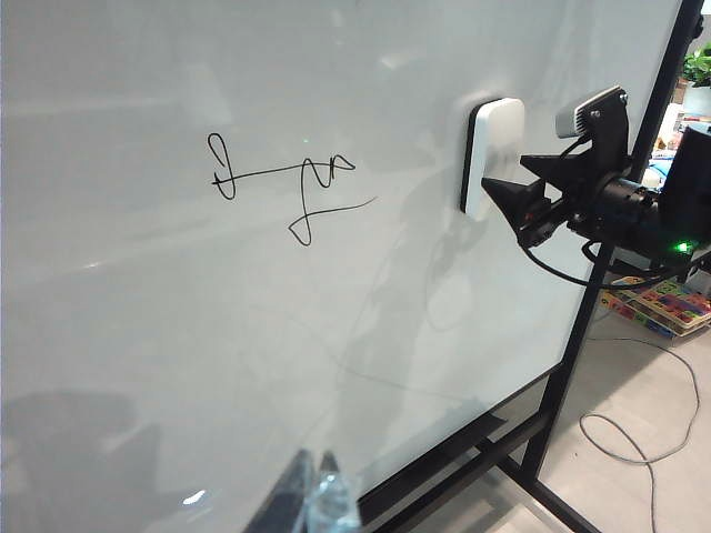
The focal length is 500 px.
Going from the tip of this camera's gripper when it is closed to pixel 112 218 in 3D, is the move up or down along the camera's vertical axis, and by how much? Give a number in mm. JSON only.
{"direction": "up", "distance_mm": 70}

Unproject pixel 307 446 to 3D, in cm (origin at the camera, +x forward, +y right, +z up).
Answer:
(57.0, -6.5, -20.2)

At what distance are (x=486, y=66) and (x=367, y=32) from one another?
0.518 ft

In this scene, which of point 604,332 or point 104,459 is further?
point 604,332

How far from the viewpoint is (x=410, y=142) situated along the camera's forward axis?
0.477 metres

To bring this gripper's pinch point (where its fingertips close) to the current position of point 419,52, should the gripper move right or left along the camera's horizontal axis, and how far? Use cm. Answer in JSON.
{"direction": "right", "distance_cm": 5.6}

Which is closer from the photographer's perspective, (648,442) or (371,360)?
(371,360)

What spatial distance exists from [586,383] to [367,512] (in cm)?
143.9

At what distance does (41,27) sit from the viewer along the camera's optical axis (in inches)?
10.49

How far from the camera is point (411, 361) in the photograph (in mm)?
642

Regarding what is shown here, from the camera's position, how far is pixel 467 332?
2.307ft

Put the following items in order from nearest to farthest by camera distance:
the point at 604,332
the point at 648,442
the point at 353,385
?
1. the point at 353,385
2. the point at 648,442
3. the point at 604,332

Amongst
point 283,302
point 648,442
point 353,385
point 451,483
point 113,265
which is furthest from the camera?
point 648,442

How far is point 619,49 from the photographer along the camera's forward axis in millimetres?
651

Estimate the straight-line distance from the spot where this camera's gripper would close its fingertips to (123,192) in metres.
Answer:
0.290

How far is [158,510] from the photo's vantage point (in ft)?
1.517

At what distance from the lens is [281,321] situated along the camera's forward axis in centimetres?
46.5

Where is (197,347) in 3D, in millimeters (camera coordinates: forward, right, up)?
(416, -138, -65)

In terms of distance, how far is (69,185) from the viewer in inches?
12.10

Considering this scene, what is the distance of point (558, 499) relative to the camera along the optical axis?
1309 mm

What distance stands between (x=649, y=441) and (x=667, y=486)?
179mm

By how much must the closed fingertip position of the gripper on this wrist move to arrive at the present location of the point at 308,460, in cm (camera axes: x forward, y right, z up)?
(48.8, -5.6, -18.4)

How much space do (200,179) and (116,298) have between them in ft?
0.335

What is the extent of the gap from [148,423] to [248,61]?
295 millimetres

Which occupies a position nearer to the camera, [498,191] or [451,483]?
[498,191]

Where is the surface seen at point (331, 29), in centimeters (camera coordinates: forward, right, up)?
(37.5, -2.5, 17.7)

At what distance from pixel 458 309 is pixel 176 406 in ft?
1.222
